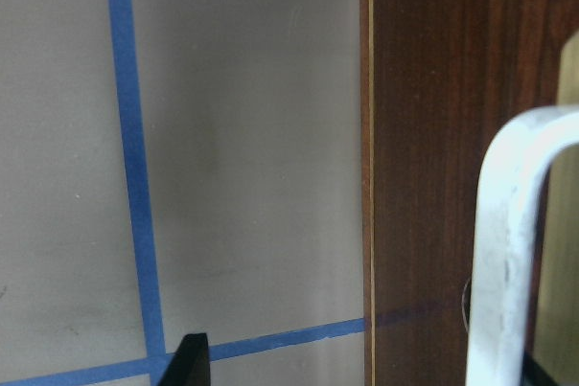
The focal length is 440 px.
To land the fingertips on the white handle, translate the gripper 45 mm to the right, 70 mm up and 35 mm back.
